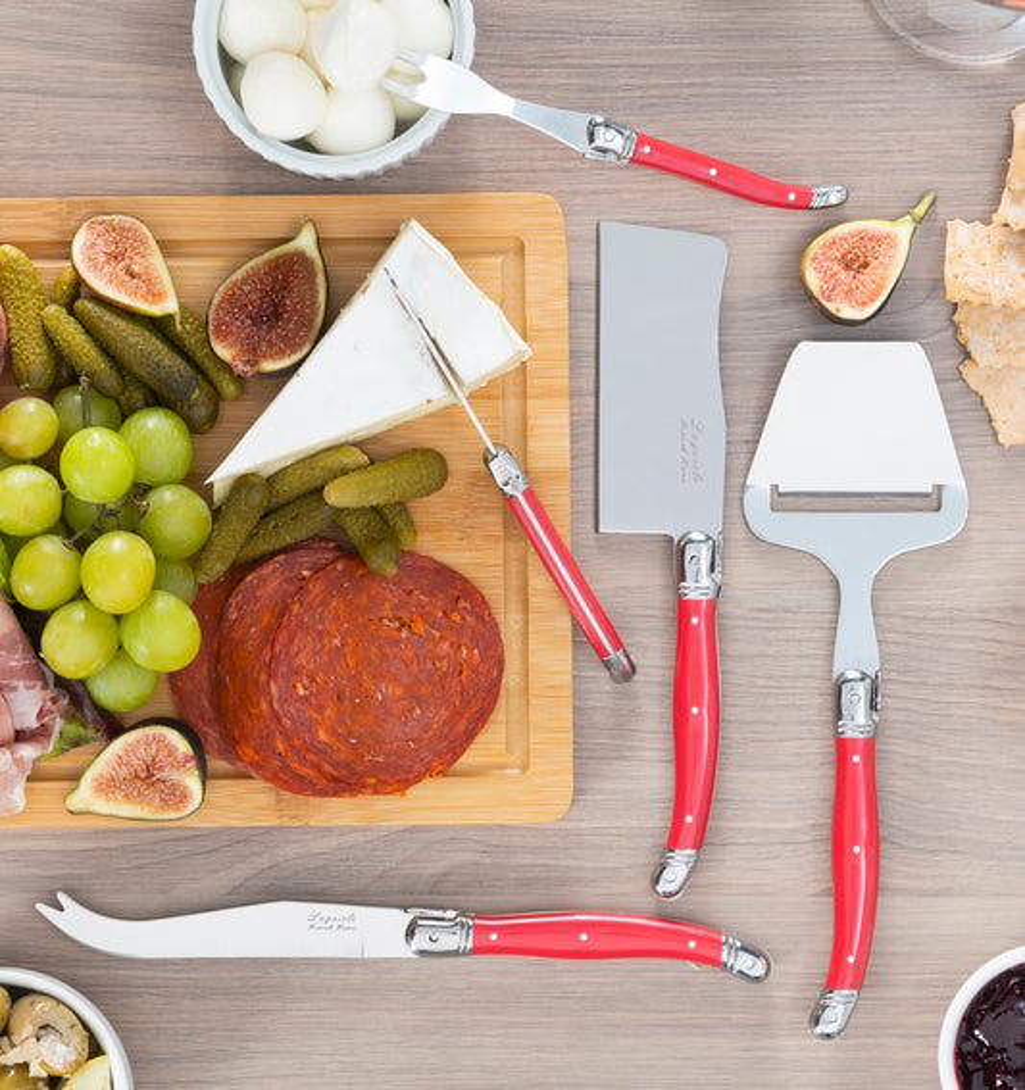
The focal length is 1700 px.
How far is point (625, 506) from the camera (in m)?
0.544
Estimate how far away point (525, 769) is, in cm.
54.9
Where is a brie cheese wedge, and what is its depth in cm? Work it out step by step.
Pixel: (381, 362)
Edges: (216, 485), (477, 289)
Apparent span = sqrt((477 - 216)^2 + (485 - 289)^2) = 326 px
Actual span ≈ 10.0 cm
Distance from the camera = focal length * actual span / apparent span = 1700 * 10.0 / 326 = 52.1 cm
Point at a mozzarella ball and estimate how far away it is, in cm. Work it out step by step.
Pixel: (283, 97)
Edges: (252, 58), (310, 131)
Apparent span = sqrt((310 - 252)^2 + (131 - 58)^2) = 93 px
Actual span ≈ 2.7 cm
Distance from the camera = focal length * actual span / apparent span = 1700 * 2.7 / 93 = 49.4 cm
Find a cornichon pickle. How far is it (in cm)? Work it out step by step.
Pixel: (139, 348)
Edges: (79, 300), (193, 393)
Apparent span = sqrt((193 - 79)^2 + (393 - 300)^2) = 147 px
Actual span ≈ 4.5 cm
Distance from the camera = focal length * actual span / apparent span = 1700 * 4.5 / 147 = 52.0 cm
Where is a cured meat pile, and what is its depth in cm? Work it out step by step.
Pixel: (341, 671)
Edges: (172, 679), (502, 668)
Apparent span = sqrt((502 - 172)^2 + (679 - 668)^2) = 330 px
Actual span ≈ 10.2 cm
Distance from the camera = focal length * actual span / apparent span = 1700 * 10.2 / 330 = 52.5 cm
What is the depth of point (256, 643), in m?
0.522
